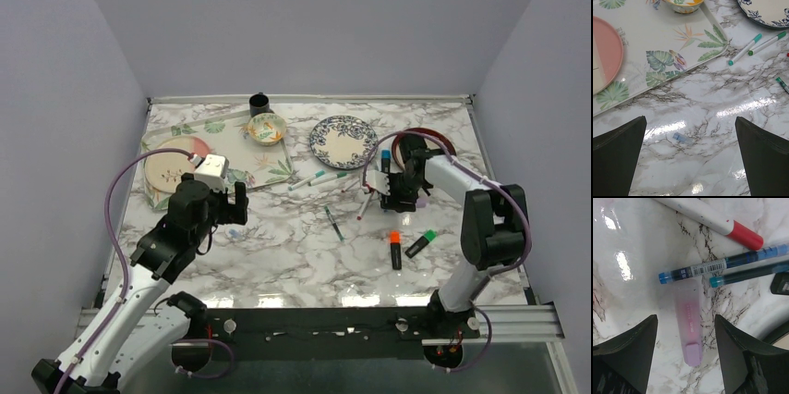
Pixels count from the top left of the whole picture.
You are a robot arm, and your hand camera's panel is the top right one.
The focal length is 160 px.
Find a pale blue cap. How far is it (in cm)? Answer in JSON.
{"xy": [682, 139], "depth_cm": 33.6}
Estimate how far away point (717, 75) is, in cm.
38.4
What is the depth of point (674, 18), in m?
0.410
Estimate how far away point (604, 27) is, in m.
0.379
